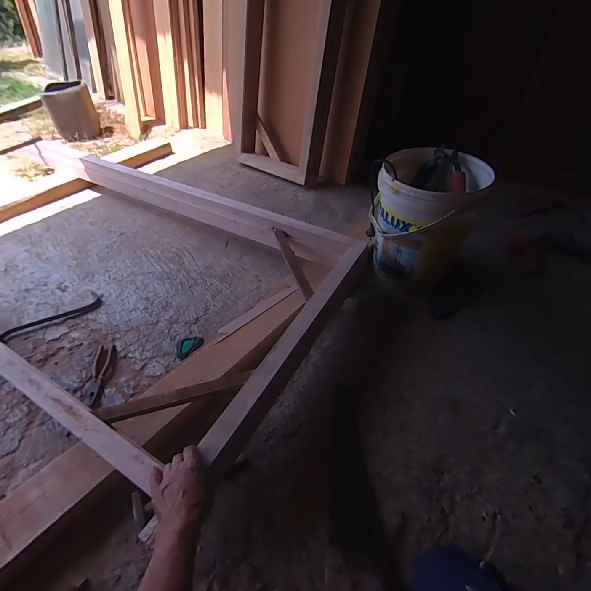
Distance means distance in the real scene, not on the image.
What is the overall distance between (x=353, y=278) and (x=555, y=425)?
2.044 feet

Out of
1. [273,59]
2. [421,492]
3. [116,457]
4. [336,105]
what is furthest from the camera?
[273,59]

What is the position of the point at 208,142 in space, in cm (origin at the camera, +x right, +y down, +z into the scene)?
(-52.5, -92.3, 200.2)

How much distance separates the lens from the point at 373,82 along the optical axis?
4.761 feet

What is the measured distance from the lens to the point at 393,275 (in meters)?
1.09

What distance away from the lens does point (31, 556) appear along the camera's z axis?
0.65 metres

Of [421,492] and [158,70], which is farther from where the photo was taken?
[158,70]

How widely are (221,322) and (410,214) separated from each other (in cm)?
64.1

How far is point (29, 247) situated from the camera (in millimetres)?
1327

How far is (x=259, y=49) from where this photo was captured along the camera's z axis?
1568 mm

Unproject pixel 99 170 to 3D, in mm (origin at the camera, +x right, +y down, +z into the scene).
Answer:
(-880, -561, 1492)

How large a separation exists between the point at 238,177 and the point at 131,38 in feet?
4.29

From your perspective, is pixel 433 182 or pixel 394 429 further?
pixel 433 182

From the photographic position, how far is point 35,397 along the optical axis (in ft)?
2.26

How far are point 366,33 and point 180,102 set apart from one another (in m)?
1.38

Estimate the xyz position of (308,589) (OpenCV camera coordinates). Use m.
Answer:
(0.023, 0.531, 0.602)

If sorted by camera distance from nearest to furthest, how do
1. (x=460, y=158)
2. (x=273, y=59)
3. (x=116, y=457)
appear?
(x=116, y=457), (x=460, y=158), (x=273, y=59)

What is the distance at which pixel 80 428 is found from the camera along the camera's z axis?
2.112 ft

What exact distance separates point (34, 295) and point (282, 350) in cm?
94.8

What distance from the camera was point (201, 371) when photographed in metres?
0.86

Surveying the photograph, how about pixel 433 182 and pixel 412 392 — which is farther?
pixel 433 182

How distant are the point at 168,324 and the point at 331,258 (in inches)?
21.74

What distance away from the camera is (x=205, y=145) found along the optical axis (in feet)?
6.38
